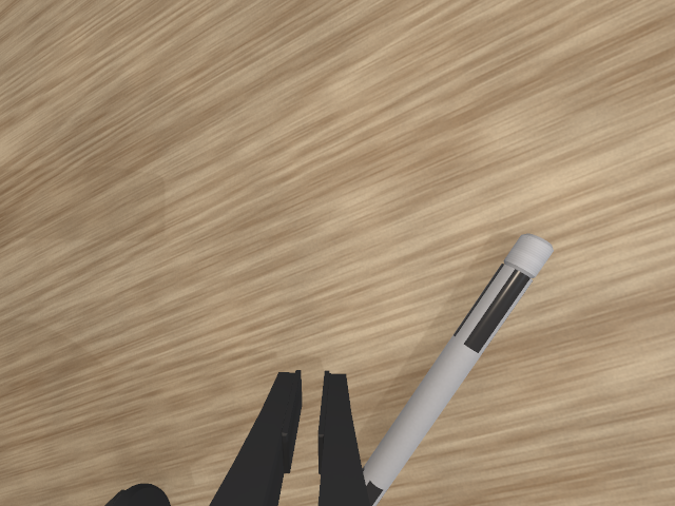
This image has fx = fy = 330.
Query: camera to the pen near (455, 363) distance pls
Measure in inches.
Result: 3.5 inches
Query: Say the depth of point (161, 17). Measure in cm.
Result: 13.2 centimetres
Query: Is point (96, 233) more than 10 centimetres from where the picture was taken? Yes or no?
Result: Yes
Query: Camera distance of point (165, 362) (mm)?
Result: 125 millimetres
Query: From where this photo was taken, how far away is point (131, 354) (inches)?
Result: 5.1 inches
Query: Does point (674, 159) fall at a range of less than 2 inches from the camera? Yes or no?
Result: No
